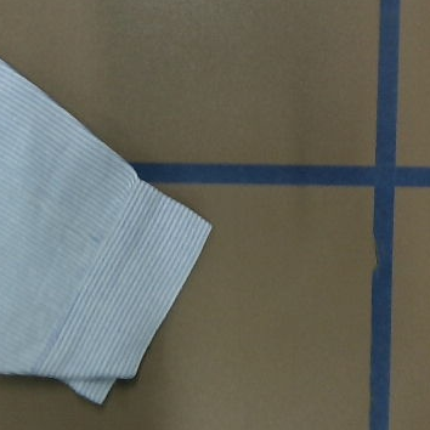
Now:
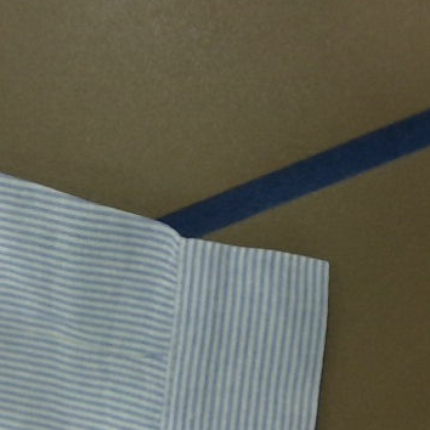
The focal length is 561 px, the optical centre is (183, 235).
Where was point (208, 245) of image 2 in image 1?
[151, 189]
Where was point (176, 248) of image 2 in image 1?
[133, 183]
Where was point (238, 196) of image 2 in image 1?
[179, 169]
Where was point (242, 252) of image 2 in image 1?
[168, 200]
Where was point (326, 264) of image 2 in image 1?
[210, 226]
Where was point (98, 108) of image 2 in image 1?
[121, 85]
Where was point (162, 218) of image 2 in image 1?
[131, 163]
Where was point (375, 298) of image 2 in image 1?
[229, 255]
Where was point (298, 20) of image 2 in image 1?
[252, 86]
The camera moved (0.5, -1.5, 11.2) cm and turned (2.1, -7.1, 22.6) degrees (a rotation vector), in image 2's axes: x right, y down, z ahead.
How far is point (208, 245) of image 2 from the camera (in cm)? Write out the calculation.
In image 1: (151, 189)
Lens distortion: small
Corrected for the turn = (151, 189) rotated by (-2.1, 7.1, -22.6) degrees = (208, 211)
Disparity in y = 211 − 245 = -34 px
Pixels from centre = 211 − 235 = -24 px
Depth = (focal length × move down − pixels from centre × move ahead) / disparity = (561 × (-1.5) − (-24) × 11.2) / (-34) = (-841.5 − (-268.8)) / (-34) = -572.7 / (-34) = 16.8 cm
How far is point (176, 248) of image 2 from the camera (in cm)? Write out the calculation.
In image 1: (133, 183)
Lens distortion: small
Corrected for the turn = (133, 183) rotated by (-2.1, 7.1, -22.6) degrees = (189, 213)
Disparity in y = 213 − 248 = -35 px
Pixels from centre = 213 − 235 = -22 px
Depth = (focal length × move down − pixels from centre × move ahead) / disparity = (561 × (-1.5) − (-22) × 11.2) / (-35) = (-841.5 − (-246.4)) / (-35) = -595.1 / (-35) = 17.0 cm
